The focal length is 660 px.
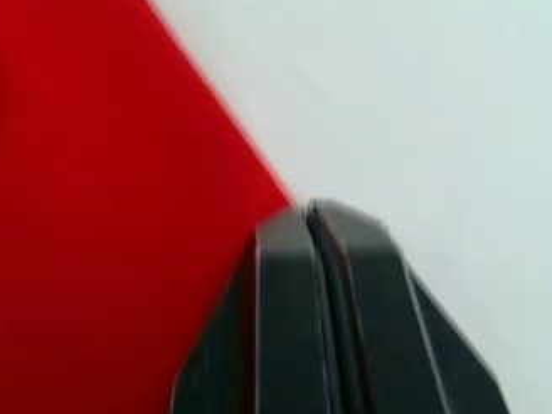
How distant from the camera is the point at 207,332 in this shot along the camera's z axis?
0.069 meters

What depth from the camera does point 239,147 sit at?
107 mm

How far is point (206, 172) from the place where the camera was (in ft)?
0.333

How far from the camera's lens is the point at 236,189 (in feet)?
0.334

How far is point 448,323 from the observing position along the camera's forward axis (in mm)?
66

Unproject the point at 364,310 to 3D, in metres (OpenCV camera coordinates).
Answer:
(0.008, 0.010, 0.064)

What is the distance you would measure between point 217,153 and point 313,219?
28 millimetres

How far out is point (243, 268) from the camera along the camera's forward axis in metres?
0.076

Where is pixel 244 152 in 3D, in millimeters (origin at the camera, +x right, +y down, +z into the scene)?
(-5, -9, 107)

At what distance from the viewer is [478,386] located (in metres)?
0.061

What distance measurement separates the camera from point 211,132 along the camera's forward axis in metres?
0.106

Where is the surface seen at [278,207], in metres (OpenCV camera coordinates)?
(0.000, 0.000, 0.102)

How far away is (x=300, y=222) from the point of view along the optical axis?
3.17 inches
